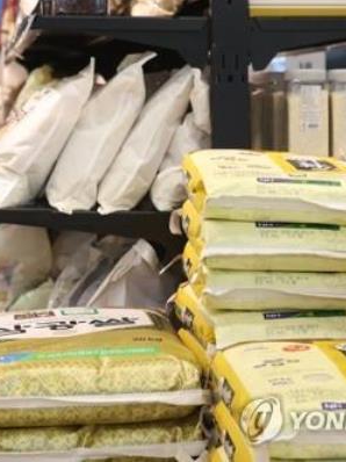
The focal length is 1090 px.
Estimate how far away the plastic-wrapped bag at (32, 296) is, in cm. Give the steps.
Edge pixels: (8, 310), (54, 283)
True span ≈ 14.2 cm
Apparent span = sqrt((54 - 8)^2 + (310 - 283)^2) = 53 px
Distance from the camera = focal length * true span / apparent span = 1090 * 14.2 / 53 = 292.0 cm
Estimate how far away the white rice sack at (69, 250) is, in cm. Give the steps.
Edge pixels: (53, 274), (94, 234)
True span ≈ 16.2 cm
Apparent span = sqrt((94 - 53)^2 + (274 - 234)^2) = 57 px
Distance from the camera = focal length * true span / apparent span = 1090 * 16.2 / 57 = 309.8 cm
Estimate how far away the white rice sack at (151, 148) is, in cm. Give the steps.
Edge pixels: (192, 67), (109, 213)
True span ≈ 37.4 cm
Apparent span = sqrt((192 - 109)^2 + (213 - 67)^2) = 168 px
Distance from the camera = focal length * true span / apparent span = 1090 * 37.4 / 168 = 242.7 cm
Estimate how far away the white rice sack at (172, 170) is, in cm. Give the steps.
Edge pixels: (198, 127), (158, 210)
True span ≈ 20.7 cm
Apparent span = sqrt((198 - 158)^2 + (210 - 127)^2) = 92 px
Distance from the camera = focal length * true span / apparent span = 1090 * 20.7 / 92 = 245.2 cm
